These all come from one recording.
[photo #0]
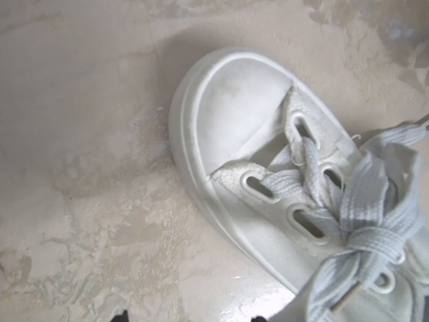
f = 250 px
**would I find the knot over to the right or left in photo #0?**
Right.

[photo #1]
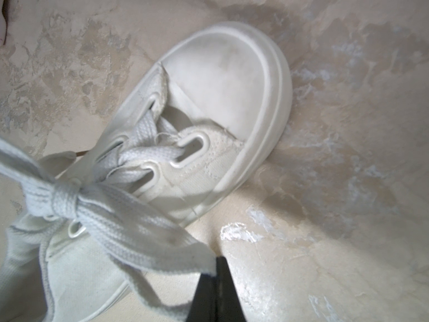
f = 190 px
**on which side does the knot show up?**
Left.

